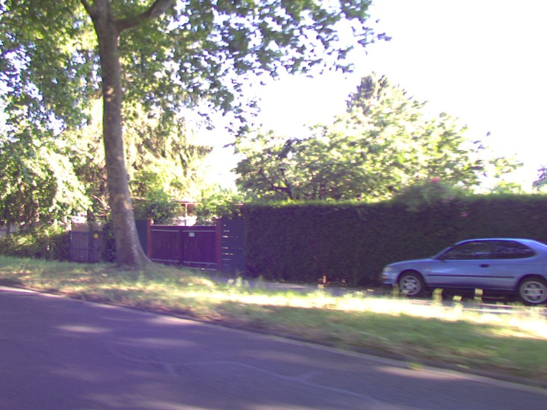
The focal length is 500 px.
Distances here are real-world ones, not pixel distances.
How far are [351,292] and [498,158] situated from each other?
8223 millimetres

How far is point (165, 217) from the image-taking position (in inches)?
844

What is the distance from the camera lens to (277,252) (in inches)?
648

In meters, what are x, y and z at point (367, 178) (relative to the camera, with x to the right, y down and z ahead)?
(2.90, -0.78, 16.02)

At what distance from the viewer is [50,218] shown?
25.4 m

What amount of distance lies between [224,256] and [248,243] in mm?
1405

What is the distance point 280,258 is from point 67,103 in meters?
9.14

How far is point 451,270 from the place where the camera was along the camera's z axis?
1162cm

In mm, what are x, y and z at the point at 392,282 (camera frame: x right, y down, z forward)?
(2800, 1774, 12316)

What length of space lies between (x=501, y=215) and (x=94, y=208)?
18.0 metres

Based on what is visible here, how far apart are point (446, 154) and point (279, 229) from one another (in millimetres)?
6340

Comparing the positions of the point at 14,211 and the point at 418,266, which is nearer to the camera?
the point at 418,266

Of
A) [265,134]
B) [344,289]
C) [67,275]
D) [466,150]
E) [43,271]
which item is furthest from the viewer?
[265,134]

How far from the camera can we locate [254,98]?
15.1 metres

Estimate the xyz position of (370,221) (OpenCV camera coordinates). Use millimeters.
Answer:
(2731, 456, 14689)

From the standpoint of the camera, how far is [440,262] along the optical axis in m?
11.8

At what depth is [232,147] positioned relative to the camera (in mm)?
19886

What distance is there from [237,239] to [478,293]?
8.53 metres

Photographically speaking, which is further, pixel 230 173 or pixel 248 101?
pixel 230 173

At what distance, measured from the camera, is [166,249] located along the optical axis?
20.0 metres

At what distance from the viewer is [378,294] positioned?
1289 centimetres

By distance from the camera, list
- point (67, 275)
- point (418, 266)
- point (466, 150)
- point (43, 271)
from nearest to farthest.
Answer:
point (67, 275), point (43, 271), point (418, 266), point (466, 150)
